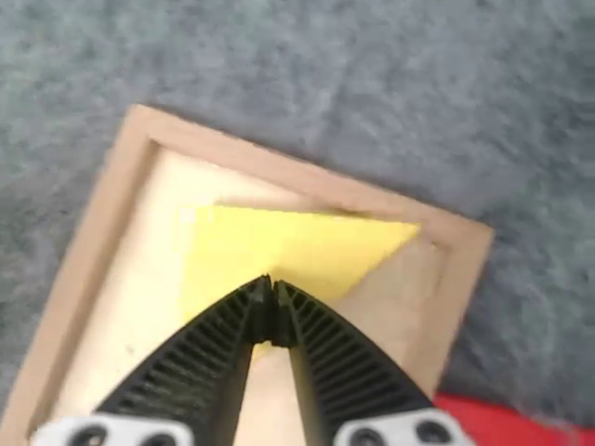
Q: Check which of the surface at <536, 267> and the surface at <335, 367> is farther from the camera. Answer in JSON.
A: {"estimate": "surface at <536, 267>"}
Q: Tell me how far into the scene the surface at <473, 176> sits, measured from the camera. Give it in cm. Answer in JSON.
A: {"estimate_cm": 12.9}
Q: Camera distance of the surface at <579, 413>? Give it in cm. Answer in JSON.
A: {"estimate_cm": 13.1}
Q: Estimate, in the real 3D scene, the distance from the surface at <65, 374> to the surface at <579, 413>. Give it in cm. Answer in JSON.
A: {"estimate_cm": 16.5}
